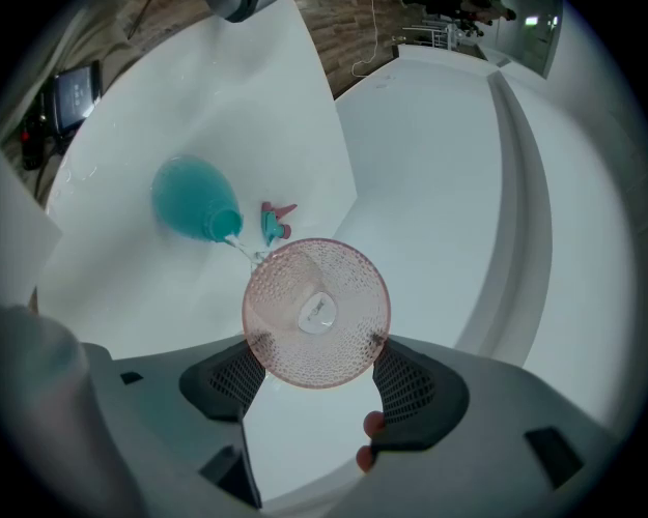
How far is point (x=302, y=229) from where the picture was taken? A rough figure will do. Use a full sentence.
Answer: Point (x=302, y=229) has a depth from the camera of 41 cm.
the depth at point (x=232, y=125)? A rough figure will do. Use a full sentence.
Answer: The z-distance from the camera to point (x=232, y=125) is 15 cm.
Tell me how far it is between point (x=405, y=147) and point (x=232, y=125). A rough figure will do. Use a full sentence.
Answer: Point (x=405, y=147) and point (x=232, y=125) are 78 cm apart.
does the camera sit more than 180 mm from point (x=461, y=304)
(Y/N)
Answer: Y.
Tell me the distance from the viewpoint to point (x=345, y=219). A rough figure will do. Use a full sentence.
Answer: The camera sees point (x=345, y=219) at a depth of 63 cm.
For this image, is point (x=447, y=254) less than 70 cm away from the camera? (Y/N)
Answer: Y.
